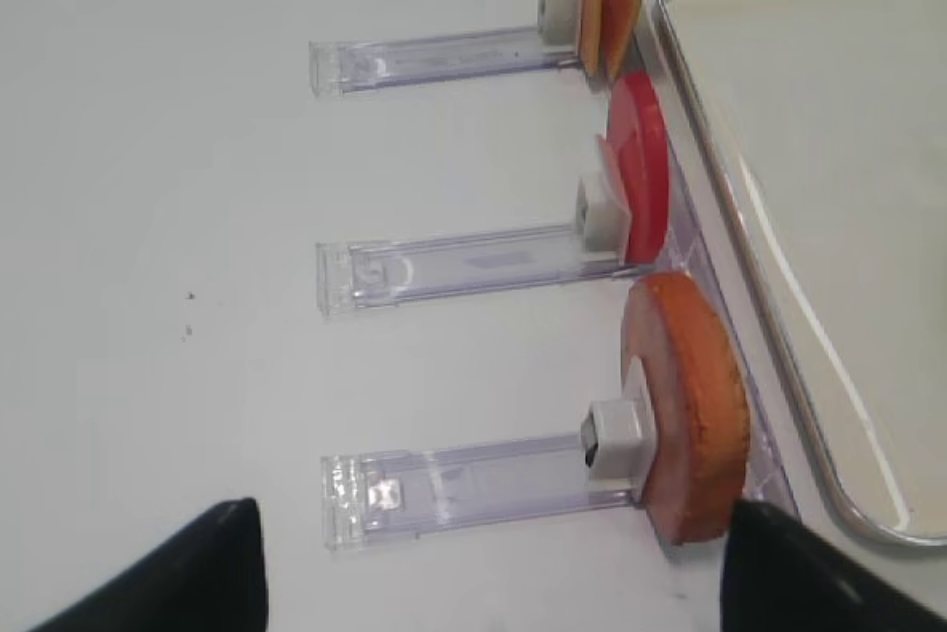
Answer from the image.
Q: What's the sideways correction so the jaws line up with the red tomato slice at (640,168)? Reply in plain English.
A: My estimate is 6 centimetres right.
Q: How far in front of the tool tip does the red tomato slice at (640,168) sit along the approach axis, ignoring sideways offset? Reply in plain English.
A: 23 centimetres in the pointing direction.
